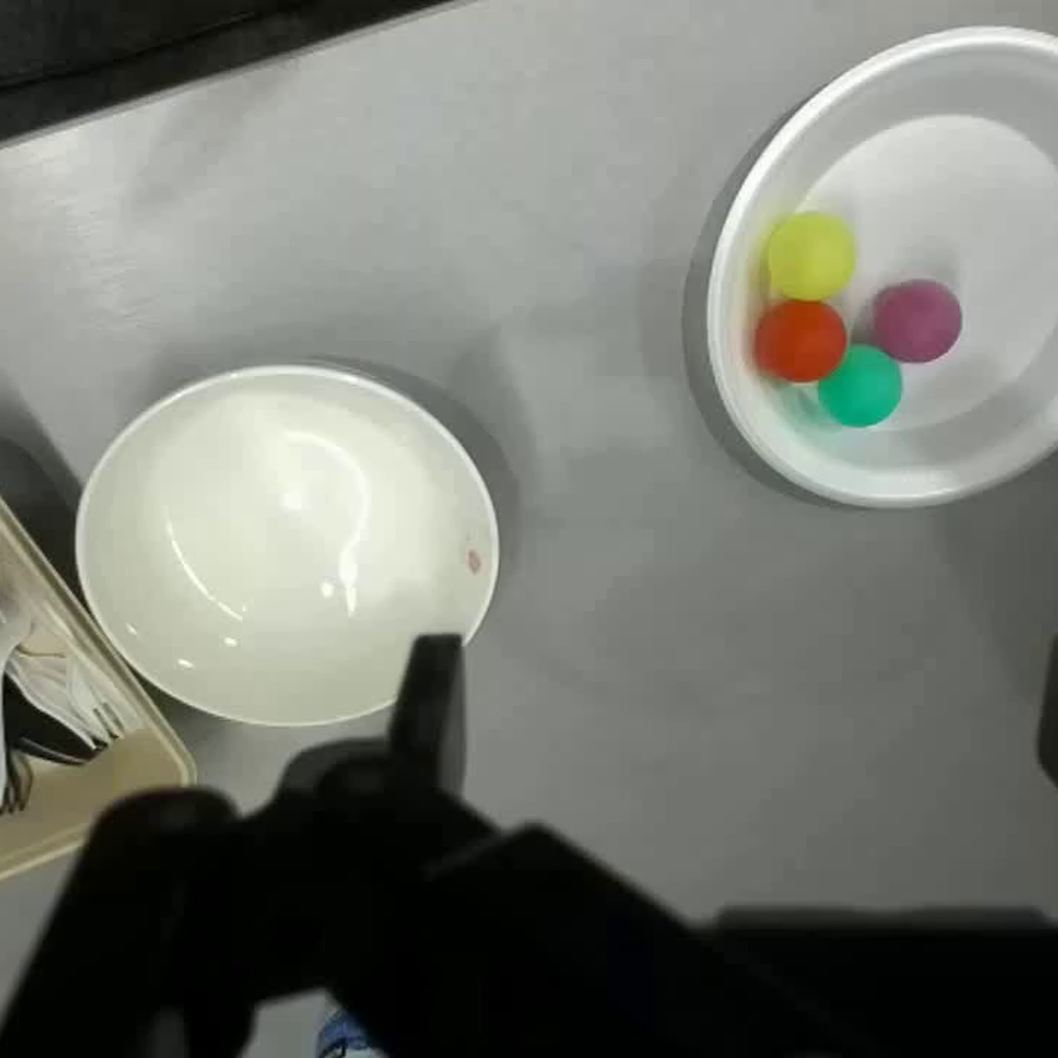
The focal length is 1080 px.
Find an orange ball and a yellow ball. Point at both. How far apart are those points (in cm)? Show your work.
Orange ball: pixel (801, 340), depth ≈ 48.2 cm
Yellow ball: pixel (813, 244), depth ≈ 47.4 cm
Gap in the image plane ≈ 4.1 cm
Depth gap = 48.2 - 47.4 = 0.8 cm
Total distance = √(gap in the image plane² + depth gap²) = √(4.1² + 0.8²) = 4.2 cm
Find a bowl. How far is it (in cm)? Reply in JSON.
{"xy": [983, 152], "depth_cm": 49.6}
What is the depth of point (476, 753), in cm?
61.7
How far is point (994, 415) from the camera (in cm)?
54.8
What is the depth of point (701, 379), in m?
0.531
